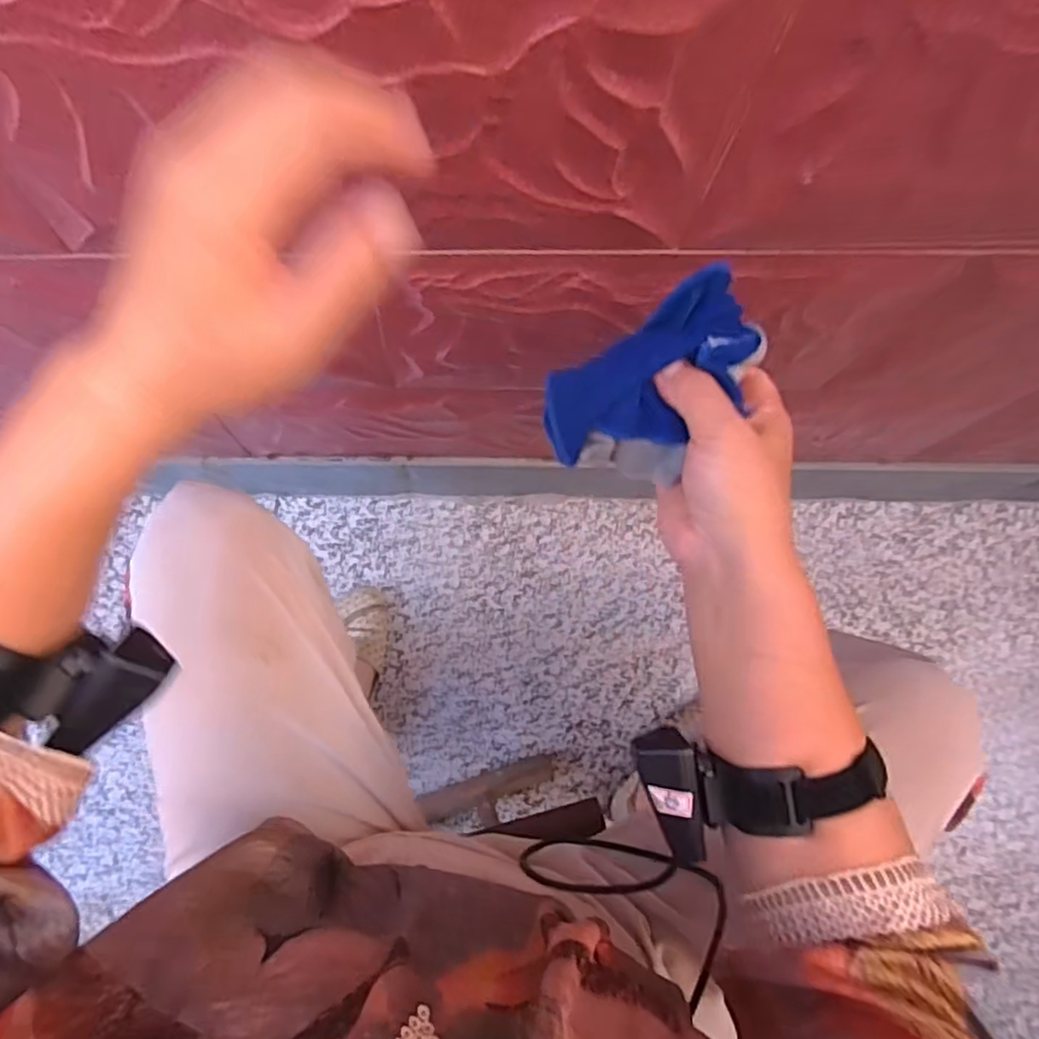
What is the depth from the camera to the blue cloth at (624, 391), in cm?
37.8
